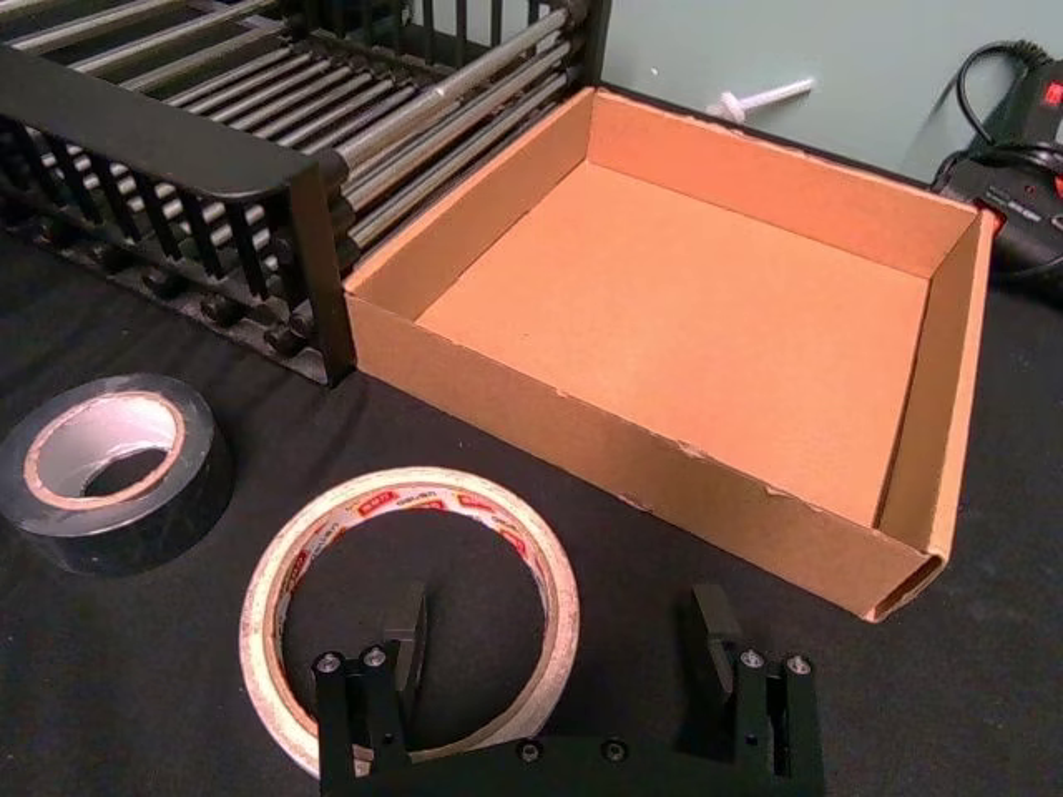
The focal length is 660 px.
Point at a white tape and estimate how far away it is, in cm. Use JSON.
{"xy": [437, 497], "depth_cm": 21.0}
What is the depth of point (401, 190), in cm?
25.0
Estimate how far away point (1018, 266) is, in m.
0.298
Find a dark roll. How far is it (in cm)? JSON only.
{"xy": [108, 472], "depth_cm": 21.3}
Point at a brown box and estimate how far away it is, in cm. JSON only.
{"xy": [630, 439], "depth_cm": 19.6}
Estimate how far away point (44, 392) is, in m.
0.234
